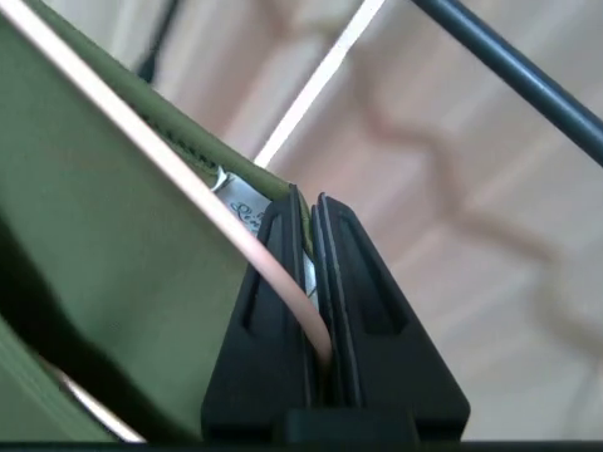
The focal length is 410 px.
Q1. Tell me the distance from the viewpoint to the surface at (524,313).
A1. I'd estimate 58.5 cm.

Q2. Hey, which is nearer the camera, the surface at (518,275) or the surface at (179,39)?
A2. Should be the surface at (518,275).

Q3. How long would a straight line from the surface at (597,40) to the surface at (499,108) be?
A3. ~10.6 cm

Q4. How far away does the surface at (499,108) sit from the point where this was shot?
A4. Looks like 49.3 cm.

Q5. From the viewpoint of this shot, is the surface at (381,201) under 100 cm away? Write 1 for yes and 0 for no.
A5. 1

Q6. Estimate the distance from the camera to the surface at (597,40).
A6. I'd say 42.7 cm.

